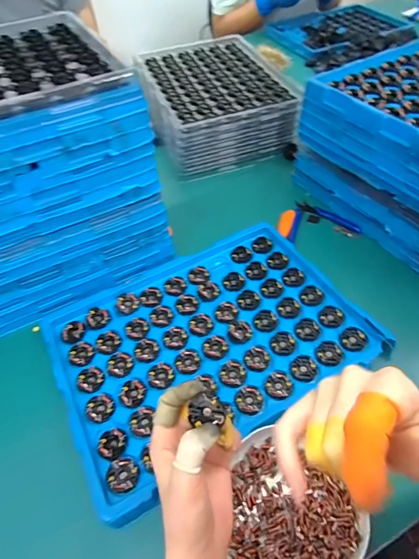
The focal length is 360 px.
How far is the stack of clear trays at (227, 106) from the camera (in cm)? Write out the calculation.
Edge pixels: (153, 128), (300, 89)
Real size ~ 33.8 cm
Apparent size = sqrt((300 - 153)**2 + (128 - 89)**2) = 152 px
Depth = focal length * real size / apparent size = 360 * 33.8 / 152 = 80.1 cm
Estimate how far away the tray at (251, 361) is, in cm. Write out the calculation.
Edge pixels: (97, 513), (381, 325)
Real size ~ 43.7 cm
Apparent size = sqrt((381 - 97)**2 + (513 - 325)**2) = 341 px
Depth = focal length * real size / apparent size = 360 * 43.7 / 341 = 46.1 cm
